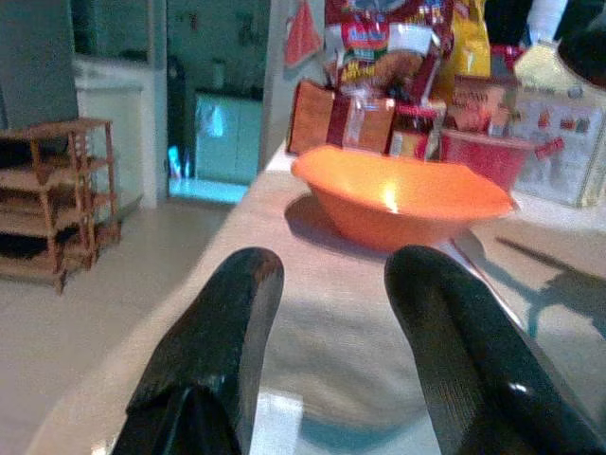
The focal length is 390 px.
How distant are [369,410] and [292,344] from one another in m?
0.061

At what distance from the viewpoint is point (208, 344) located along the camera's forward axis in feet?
0.204

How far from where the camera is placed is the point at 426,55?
512 millimetres

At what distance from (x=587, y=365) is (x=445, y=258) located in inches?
7.90

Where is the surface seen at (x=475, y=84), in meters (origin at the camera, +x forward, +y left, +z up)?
(0.495, -0.218, 0.183)

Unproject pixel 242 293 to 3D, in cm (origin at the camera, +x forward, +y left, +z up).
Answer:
(7.4, 1.2, -1.3)

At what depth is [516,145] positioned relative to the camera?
46.4 cm

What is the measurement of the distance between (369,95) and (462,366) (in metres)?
0.521

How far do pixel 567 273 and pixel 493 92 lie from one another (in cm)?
28.3

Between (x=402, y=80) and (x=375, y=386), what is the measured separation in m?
0.436

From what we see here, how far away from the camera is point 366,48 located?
1.707 ft

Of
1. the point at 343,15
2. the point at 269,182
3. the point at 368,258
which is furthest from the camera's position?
the point at 343,15

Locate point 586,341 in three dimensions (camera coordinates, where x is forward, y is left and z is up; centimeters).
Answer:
(23.0, -16.8, -6.9)

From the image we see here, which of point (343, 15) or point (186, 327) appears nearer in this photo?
point (186, 327)

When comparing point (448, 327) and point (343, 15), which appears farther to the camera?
point (343, 15)

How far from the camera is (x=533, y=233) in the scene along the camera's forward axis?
0.366 meters

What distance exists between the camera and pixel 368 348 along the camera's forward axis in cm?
21.9

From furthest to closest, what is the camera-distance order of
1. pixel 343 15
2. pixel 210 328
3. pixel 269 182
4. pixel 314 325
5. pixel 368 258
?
pixel 343 15, pixel 269 182, pixel 368 258, pixel 314 325, pixel 210 328

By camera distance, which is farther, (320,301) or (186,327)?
(320,301)

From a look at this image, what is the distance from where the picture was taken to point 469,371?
0.062 m

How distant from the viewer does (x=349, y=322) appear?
21.8cm

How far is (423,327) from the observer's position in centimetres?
8.3

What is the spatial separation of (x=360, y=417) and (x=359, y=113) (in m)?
0.415
